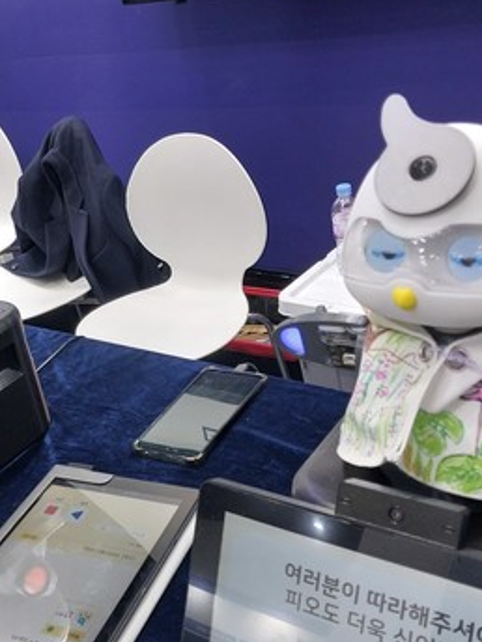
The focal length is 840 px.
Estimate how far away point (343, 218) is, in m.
1.861
